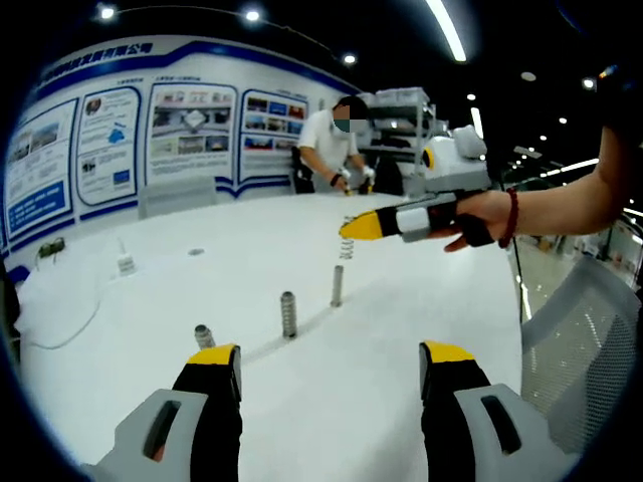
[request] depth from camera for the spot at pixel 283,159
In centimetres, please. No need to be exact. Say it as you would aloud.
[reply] two hundred forty-eight centimetres
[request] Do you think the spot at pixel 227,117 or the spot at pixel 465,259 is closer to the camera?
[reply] the spot at pixel 465,259
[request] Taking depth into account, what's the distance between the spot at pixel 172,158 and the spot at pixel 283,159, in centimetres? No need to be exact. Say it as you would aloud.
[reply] one hundred thirty-seven centimetres
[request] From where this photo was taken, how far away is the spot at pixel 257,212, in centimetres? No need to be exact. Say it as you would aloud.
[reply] eighty-three centimetres
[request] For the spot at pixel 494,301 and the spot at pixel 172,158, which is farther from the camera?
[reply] the spot at pixel 172,158
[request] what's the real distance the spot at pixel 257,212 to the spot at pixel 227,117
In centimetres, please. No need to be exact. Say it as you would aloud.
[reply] one hundred seventy centimetres
